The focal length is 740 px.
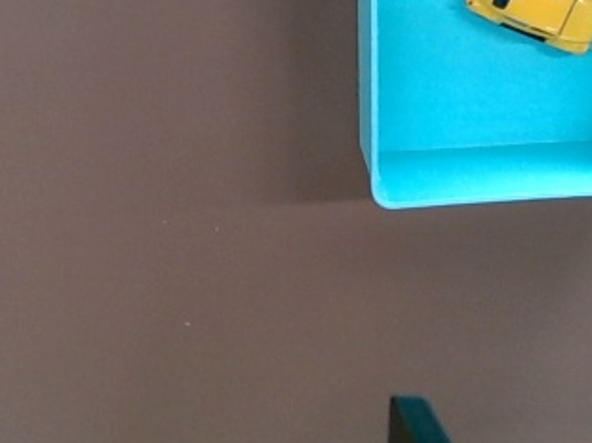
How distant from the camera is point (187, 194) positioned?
59.5cm

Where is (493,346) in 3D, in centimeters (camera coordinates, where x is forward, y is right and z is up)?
(66.9, 17.0, -10.7)

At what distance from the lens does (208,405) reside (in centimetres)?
66.8

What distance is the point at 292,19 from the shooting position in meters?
0.552

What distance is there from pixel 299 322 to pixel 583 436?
0.285 m

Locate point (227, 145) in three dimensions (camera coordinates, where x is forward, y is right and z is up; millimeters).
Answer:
(582, -55, 61)

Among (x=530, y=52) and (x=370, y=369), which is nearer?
(x=530, y=52)

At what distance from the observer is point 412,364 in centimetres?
66.9

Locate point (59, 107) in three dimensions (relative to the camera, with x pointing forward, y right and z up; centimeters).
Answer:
(55.9, -18.5, 8.9)

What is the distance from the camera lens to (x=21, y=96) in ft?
1.813

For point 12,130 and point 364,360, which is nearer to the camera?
point 12,130

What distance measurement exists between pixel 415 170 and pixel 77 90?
0.871ft

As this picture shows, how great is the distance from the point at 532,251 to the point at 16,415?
47.0cm

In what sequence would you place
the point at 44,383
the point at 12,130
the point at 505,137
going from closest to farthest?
the point at 12,130
the point at 505,137
the point at 44,383

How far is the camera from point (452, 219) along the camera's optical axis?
622 mm

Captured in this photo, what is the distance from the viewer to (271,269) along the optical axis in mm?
624

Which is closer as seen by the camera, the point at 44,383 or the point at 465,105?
the point at 465,105

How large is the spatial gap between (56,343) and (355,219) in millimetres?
277

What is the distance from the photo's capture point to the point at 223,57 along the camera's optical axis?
557 millimetres

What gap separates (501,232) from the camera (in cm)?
63.0

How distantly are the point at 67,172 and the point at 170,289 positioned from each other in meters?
0.132

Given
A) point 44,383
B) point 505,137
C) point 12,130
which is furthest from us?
point 44,383

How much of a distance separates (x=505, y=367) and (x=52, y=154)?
43.0 centimetres
